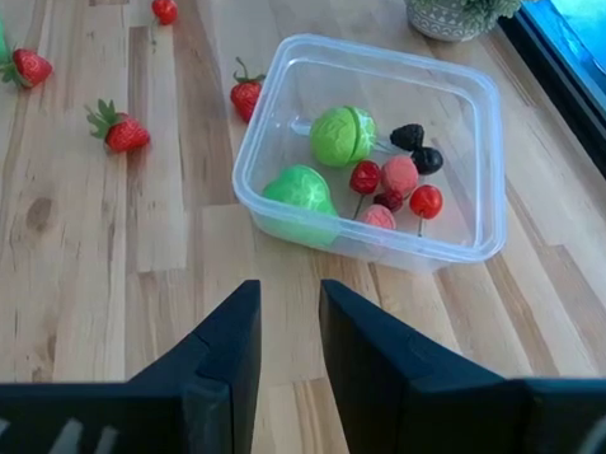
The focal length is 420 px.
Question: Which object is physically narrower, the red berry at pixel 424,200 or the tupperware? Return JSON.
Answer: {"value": "red berry"}

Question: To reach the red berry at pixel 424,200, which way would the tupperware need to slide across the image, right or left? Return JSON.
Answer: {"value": "right"}

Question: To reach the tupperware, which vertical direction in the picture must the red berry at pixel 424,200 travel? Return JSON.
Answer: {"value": "up"}

